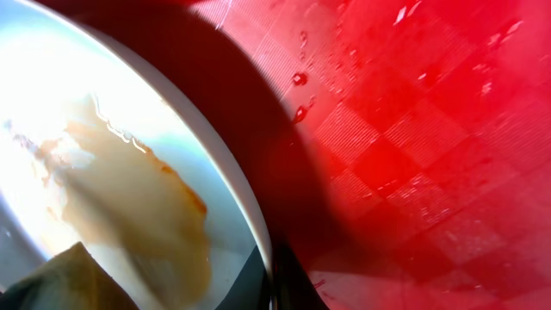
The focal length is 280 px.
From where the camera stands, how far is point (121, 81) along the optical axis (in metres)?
0.089

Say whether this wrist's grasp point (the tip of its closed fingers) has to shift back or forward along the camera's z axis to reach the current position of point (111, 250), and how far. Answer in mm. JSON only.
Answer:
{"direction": "forward", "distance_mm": 36}

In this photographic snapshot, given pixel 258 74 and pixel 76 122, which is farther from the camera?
pixel 76 122

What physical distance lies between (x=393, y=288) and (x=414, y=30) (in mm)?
72

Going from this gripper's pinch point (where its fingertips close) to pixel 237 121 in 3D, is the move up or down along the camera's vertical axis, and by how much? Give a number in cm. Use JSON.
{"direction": "up", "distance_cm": 4.5}

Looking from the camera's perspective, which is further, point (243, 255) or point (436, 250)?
point (243, 255)

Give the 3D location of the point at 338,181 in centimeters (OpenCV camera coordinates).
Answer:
(1.8, 0.8, 7.8)

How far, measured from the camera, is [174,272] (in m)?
0.119

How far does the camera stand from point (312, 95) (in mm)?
72

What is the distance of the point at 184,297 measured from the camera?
12.3 centimetres

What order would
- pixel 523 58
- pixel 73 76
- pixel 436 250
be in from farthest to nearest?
pixel 73 76 > pixel 436 250 > pixel 523 58

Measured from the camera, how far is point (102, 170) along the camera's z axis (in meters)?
0.112

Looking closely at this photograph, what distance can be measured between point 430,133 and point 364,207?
2.7cm

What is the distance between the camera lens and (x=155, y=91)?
0.268 ft

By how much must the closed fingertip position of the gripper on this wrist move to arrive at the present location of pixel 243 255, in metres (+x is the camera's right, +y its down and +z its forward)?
(-0.010, 0.001, 0.005)

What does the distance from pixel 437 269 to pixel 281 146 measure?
5.5cm

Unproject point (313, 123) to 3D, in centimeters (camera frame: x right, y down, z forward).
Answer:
(1.1, -0.8, 7.5)

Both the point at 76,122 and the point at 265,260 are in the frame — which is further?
the point at 76,122

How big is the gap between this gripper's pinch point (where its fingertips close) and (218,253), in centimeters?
2.2

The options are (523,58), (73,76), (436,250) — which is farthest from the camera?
(73,76)

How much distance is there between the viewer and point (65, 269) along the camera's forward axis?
99mm

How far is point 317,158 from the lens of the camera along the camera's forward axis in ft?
0.256

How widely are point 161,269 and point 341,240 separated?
0.082m

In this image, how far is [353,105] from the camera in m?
0.068

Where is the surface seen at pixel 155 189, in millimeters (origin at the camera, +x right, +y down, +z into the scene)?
(-44, 13, 104)

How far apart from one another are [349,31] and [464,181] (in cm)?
4.3
